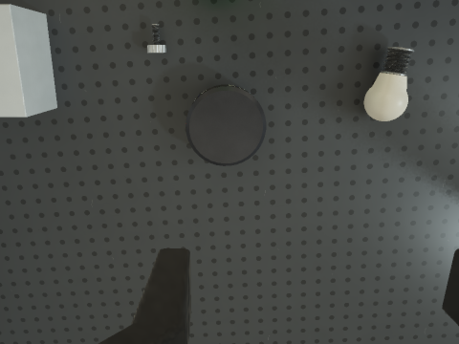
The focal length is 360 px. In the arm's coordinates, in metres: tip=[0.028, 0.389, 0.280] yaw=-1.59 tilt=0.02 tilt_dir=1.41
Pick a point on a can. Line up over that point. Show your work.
Can: pixel (226, 125)
Where the gripper would land: (242, 118)
Offset right in the picture ≈ -0.016 m
Offset up in the picture ≈ -0.008 m
Picture right, in the arm's axes = (cos(yaw), sin(yaw)) = (cos(-1.59), sin(-1.59)) = (-0.019, -1.000)
Picture up, in the arm's axes = (-sin(yaw), cos(yaw)) = (1.000, -0.019)
Move = offset right × picture right + offset up × picture up = -0.016 × (-0.019, -1.000) + (-0.008) × (1.000, -0.019) = (-0.008, 0.016) m
Target = tip + move = (0.028, 0.389) + (-0.008, 0.016) = (0.020, 0.405) m
Distance to move = √((-0.008)² + 0.016²) = 0.018 m
Lined up before the move (within 0.02 m)? 0.018 < 0.02, so yes
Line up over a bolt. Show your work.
Bolt: pixel (156, 41)
Where the gripper would land: (242, 118)
Offset right in the picture ≈ -0.089 m
Offset up in the picture ≈ 0.075 m
Picture right, in the arm's axes = (cos(yaw), sin(yaw)) = (cos(-1.59), sin(-1.59)) = (-0.019, -1.000)
Picture up, in the arm's axes = (-sin(yaw), cos(yaw)) = (1.000, -0.019)
Move = offset right × picture right + offset up × picture up = -0.089 × (-0.019, -1.000) + 0.075 × (1.000, -0.019) = (0.077, 0.088) m
Target = tip + move = (0.028, 0.389) + (0.077, 0.088) = (0.105, 0.477) m
Distance to move = √(0.077² + 0.088²) = 0.117 m
Lined up before the move (within 0.02 m)? 0.117 ≥ 0.02, so no
